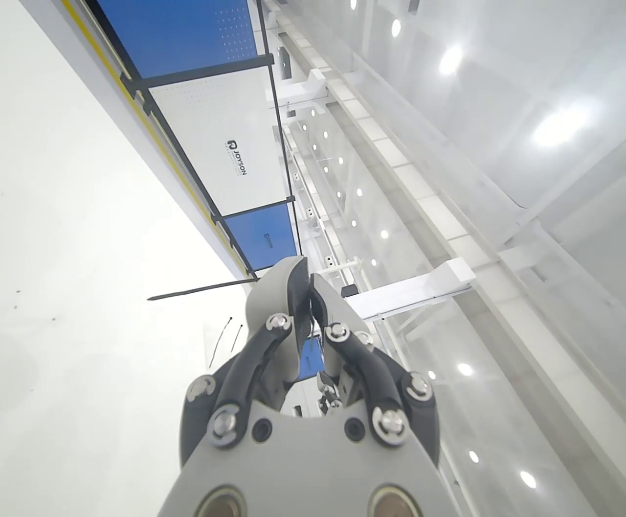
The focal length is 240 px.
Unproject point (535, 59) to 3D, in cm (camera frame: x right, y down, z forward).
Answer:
(239.4, -227.2, 218.3)

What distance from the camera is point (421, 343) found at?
14.974 ft

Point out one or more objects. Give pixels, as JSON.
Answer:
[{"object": "thin black plastic zip tie", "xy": [223, 284]}]

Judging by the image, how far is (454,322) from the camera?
372.4 cm

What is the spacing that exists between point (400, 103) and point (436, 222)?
8.311 ft

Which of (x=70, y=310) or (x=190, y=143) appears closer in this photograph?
(x=70, y=310)

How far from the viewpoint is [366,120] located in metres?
4.579

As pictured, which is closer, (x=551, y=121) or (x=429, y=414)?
(x=429, y=414)

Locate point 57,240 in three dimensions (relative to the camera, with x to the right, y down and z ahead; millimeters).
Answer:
(-220, -29, 188)

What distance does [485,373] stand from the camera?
329.1cm

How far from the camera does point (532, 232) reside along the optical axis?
2595 mm

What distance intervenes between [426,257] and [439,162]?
155.9cm

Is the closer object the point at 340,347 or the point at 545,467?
the point at 340,347

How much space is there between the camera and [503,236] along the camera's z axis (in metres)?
2.910

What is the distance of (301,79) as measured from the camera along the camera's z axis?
18.538 ft

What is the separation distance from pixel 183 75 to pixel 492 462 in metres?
6.007

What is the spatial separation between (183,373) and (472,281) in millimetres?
3470

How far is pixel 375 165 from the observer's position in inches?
185.75
